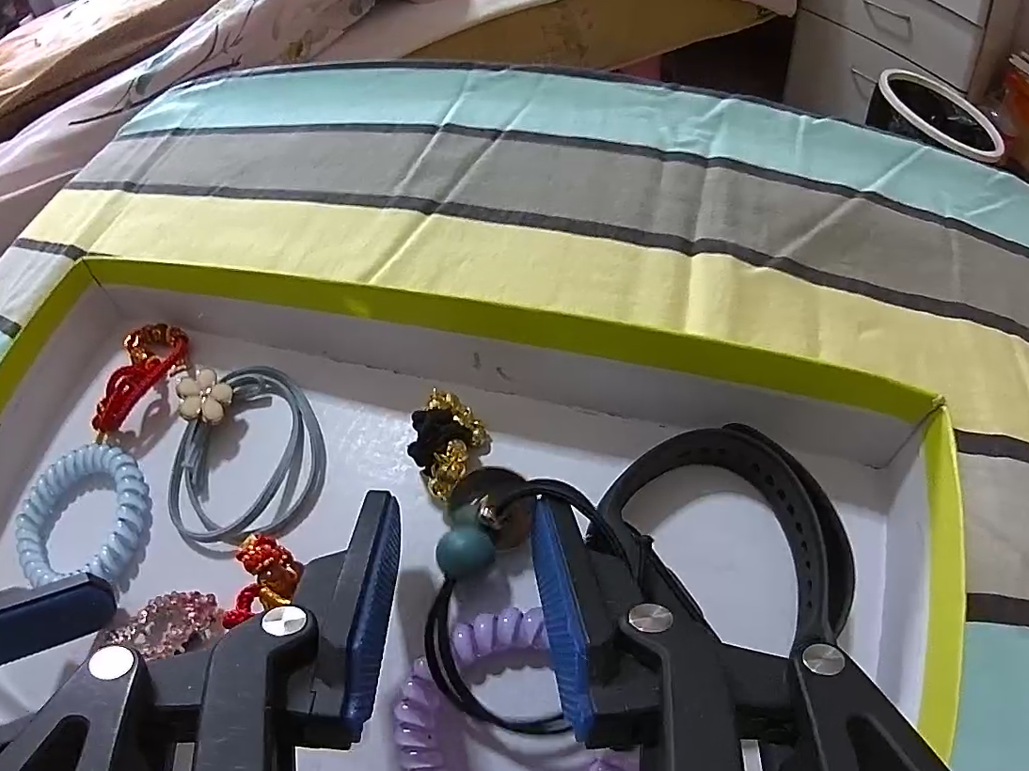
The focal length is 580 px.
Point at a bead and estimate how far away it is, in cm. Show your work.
Pixel: (463, 550)
Opposite edges: (435, 553), (494, 551)
Apparent size = sqrt((494 - 435)**2 + (553 - 551)**2) = 59 px
Physical size ~ 1.3 cm
Depth = focal length * physical size / apparent size = 580 * 1.3 / 59 = 12.8 cm
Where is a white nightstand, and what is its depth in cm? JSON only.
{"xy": [876, 24], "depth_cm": 71.3}
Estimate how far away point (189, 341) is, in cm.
18.7
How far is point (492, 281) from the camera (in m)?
0.186
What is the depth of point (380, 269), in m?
0.198
